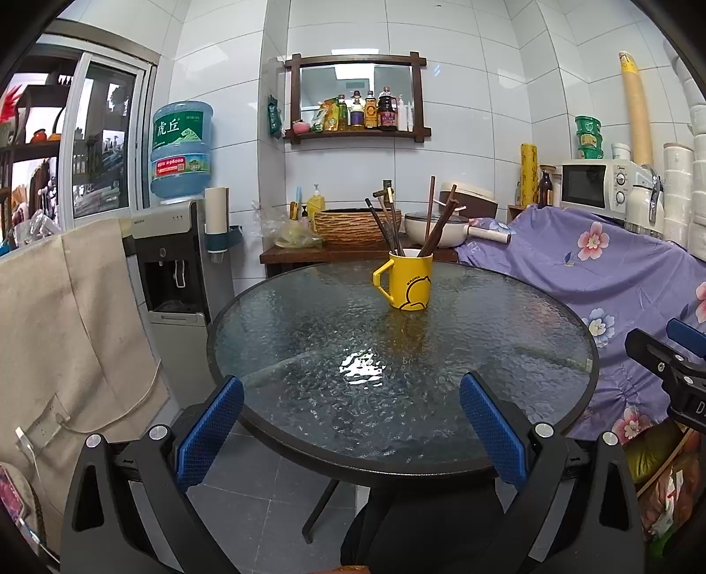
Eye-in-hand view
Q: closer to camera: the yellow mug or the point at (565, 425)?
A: the point at (565, 425)
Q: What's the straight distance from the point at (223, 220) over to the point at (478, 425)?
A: ~974 millimetres
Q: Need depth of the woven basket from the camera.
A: ~1029 millimetres
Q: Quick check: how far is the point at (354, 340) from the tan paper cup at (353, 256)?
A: I don't see any tan paper cup in this image.
